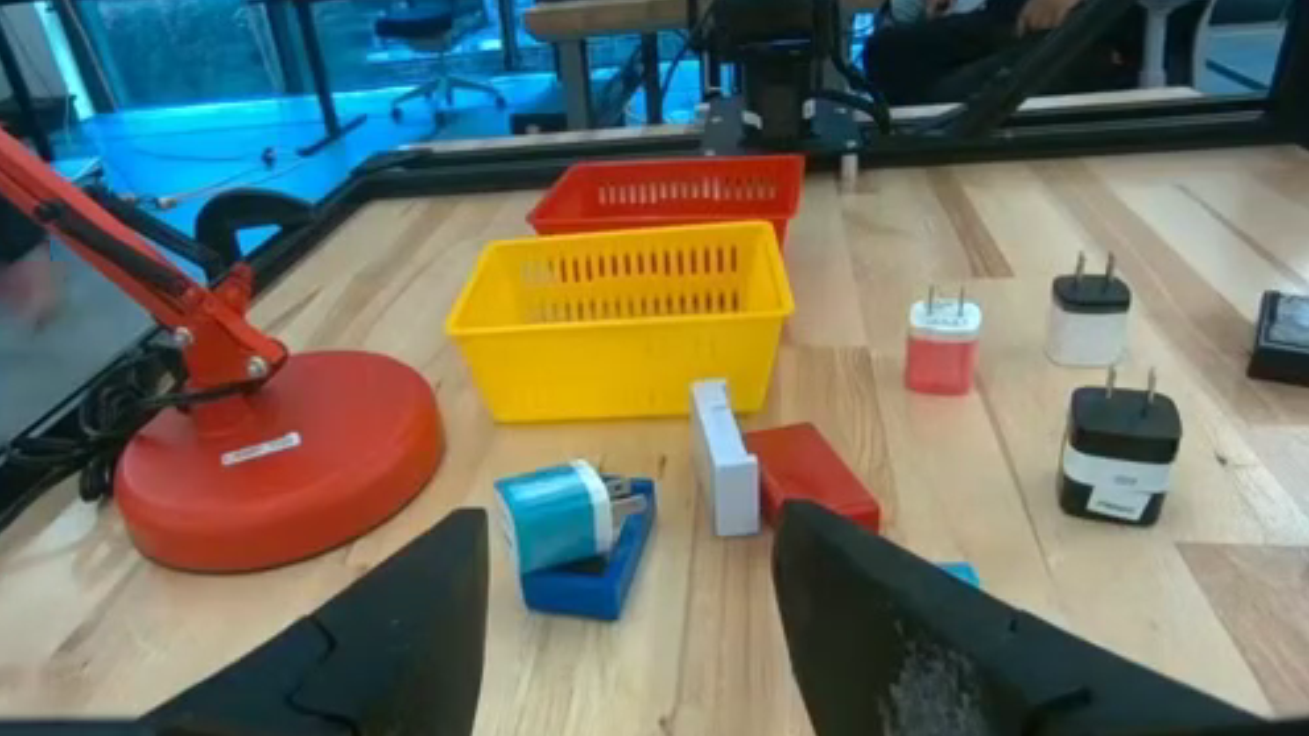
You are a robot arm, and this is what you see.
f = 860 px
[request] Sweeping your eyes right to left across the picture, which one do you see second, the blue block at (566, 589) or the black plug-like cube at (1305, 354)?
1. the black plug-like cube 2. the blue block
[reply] 2
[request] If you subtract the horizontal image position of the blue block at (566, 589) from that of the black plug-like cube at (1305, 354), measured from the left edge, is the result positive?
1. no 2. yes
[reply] 2
